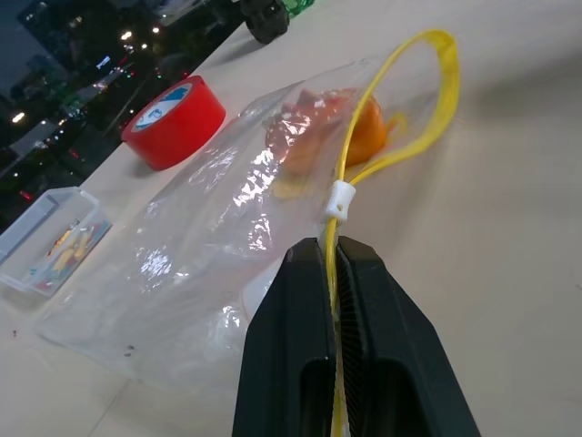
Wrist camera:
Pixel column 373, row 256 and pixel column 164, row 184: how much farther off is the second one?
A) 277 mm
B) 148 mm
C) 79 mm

A

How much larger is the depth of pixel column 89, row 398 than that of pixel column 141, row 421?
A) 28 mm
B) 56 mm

A

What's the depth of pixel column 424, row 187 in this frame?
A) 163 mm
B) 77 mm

A

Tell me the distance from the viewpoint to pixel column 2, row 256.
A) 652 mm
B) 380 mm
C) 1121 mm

B

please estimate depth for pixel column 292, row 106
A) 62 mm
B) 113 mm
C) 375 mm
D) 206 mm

D

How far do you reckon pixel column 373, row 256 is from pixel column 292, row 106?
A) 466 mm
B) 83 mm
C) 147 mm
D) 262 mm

C

